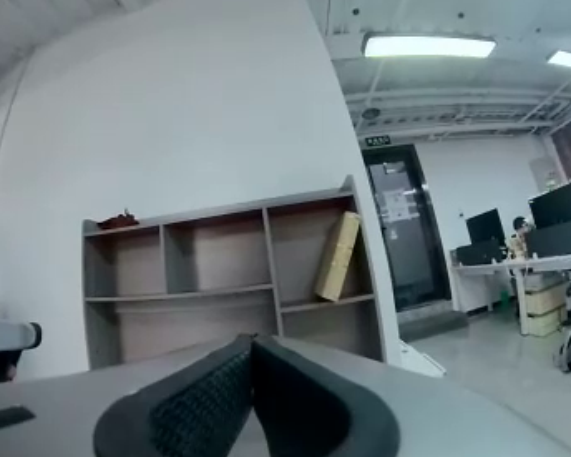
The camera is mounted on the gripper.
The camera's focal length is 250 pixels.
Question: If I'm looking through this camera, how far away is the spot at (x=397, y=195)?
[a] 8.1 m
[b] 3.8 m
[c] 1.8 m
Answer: [b] 3.8 m

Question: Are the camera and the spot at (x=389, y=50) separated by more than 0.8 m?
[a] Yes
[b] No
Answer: [a] Yes

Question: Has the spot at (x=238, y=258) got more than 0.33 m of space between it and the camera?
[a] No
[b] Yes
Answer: [b] Yes

